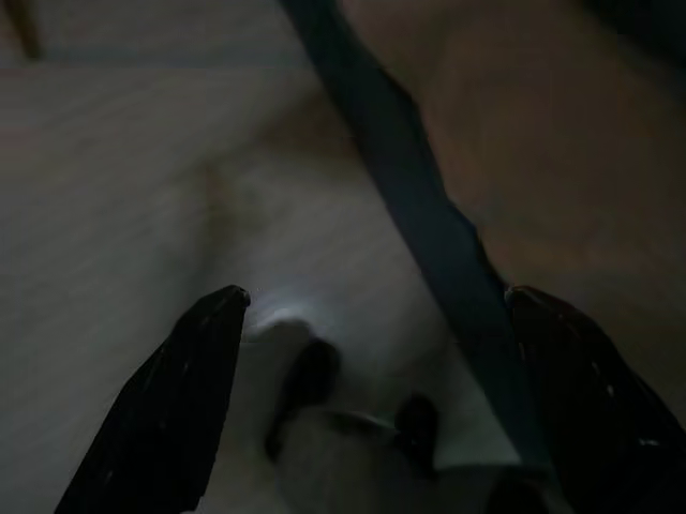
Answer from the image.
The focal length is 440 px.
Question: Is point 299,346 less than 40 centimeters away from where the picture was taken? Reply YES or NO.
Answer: NO

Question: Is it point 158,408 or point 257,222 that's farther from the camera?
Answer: point 257,222

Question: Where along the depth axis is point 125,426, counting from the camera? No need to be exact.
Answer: 7 centimeters

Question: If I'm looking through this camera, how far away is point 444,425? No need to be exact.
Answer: 64 centimeters

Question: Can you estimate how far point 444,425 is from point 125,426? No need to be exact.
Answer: 64 centimeters

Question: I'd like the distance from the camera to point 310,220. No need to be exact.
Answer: 68 centimeters

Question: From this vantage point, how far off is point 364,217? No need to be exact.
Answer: 69 centimeters

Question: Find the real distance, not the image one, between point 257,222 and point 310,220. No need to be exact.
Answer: 8 centimeters

